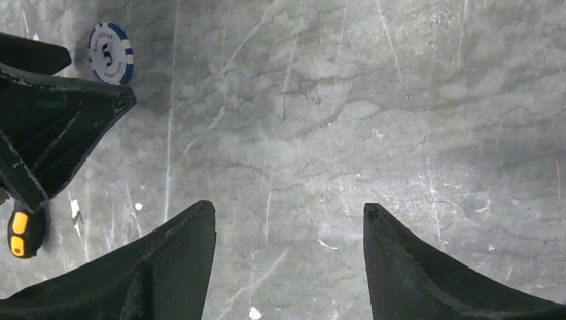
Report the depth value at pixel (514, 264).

170 mm

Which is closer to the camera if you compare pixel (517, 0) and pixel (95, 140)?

pixel (517, 0)

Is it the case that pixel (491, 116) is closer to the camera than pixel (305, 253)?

yep

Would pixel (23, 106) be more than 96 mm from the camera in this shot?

yep

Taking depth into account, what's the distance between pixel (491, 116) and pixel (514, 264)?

59 mm

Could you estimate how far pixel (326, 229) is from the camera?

218 mm

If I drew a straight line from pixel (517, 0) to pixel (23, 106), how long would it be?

211 mm

